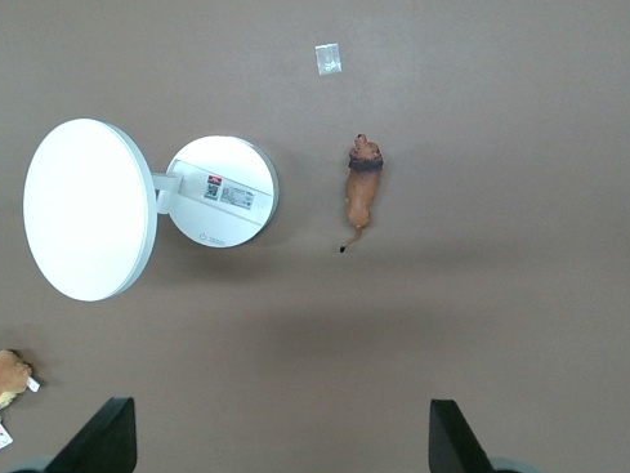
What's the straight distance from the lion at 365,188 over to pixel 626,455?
About 0.438 m
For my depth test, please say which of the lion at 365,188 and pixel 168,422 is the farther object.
Pixel 168,422
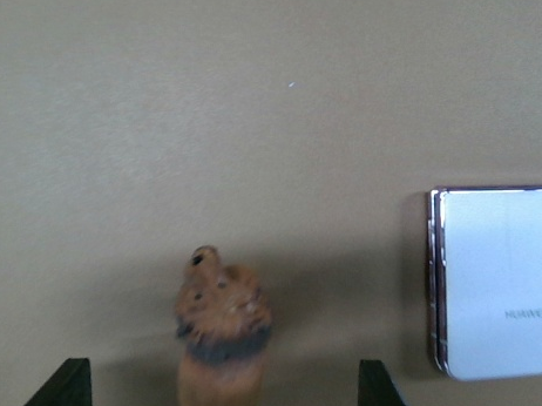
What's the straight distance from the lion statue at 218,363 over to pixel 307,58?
About 0.139 m
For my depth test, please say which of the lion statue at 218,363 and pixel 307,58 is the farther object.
Pixel 307,58
